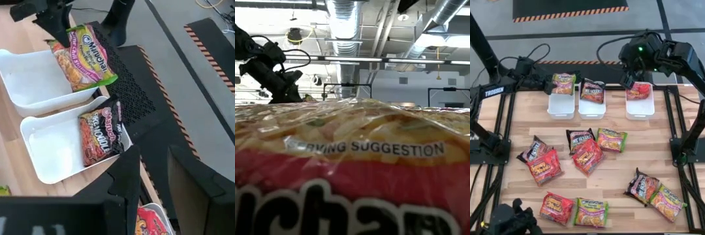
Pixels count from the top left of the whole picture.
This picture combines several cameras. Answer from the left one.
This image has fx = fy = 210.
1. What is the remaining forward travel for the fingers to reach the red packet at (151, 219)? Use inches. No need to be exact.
8
